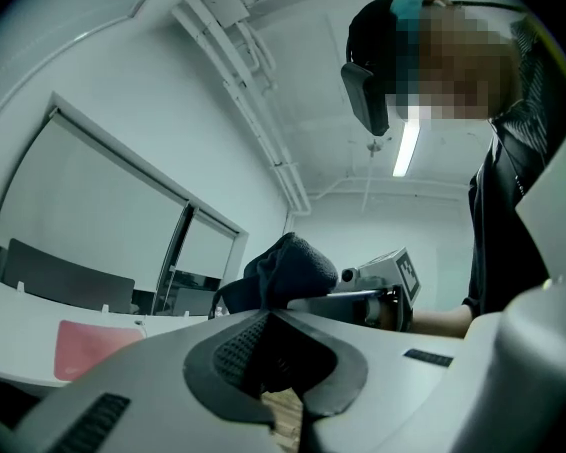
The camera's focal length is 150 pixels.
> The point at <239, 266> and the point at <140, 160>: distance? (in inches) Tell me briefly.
Straight-line distance, the point at <239, 266> to the point at <140, 160>: 55.2in.
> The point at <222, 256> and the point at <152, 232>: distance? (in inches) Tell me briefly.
Straight-line distance, the point at <222, 256> to the point at <152, 232>: 34.4in.
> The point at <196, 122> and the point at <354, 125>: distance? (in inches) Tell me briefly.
Straight-line distance, the point at <196, 122> to the point at <354, 125>: 78.5in.
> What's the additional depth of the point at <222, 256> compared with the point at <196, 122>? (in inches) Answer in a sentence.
The additional distance from the camera to the point at <222, 256>, beyond the point at <196, 122>, is 24.3in.
